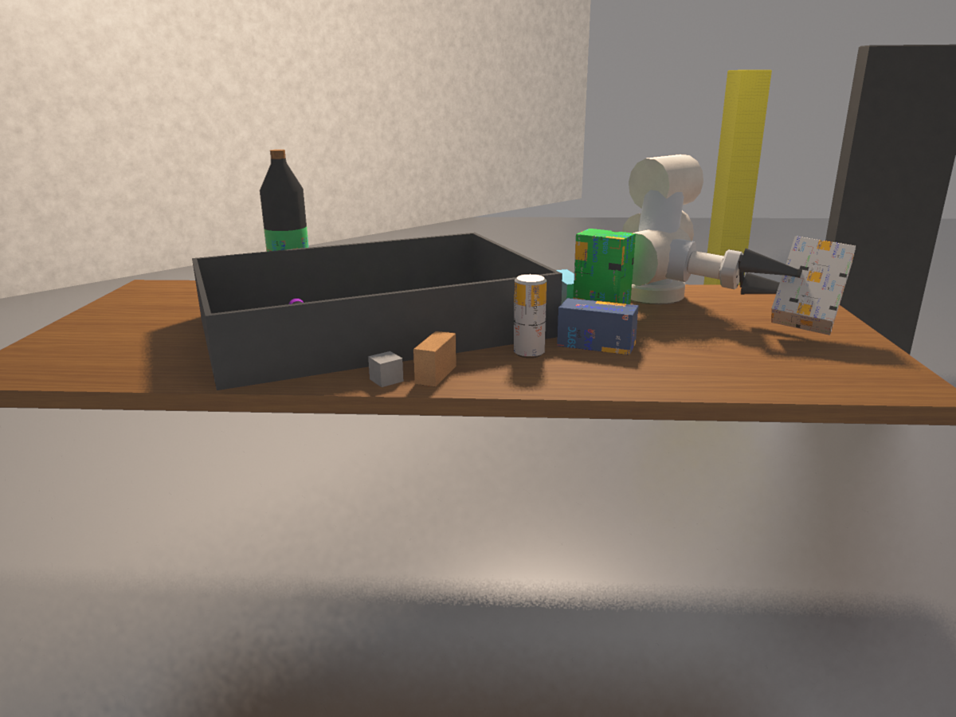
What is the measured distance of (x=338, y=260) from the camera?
1505 mm

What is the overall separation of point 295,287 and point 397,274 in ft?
0.725

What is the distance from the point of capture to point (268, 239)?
58.25 inches

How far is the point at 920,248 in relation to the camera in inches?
94.73

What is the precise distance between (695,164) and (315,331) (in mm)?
843

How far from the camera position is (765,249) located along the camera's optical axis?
4696mm

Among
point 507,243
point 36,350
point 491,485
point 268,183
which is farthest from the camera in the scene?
point 507,243

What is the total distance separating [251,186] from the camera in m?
4.516

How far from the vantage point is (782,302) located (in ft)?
4.117

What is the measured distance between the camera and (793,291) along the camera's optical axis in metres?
1.255

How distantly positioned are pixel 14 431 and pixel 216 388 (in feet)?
5.447

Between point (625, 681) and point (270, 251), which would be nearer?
point (625, 681)

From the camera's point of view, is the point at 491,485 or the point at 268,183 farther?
the point at 491,485

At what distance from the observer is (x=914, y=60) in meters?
2.202

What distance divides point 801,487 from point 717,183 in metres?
1.896

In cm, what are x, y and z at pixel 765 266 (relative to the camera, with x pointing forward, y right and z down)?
(127.0, 51.1, -16.3)

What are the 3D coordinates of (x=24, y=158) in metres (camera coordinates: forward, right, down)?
(3.658, -2.318, -1.020)

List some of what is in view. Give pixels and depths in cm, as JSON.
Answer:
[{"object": "box", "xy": [813, 285], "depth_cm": 124.7}, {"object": "can", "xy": [530, 315], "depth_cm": 118.6}]
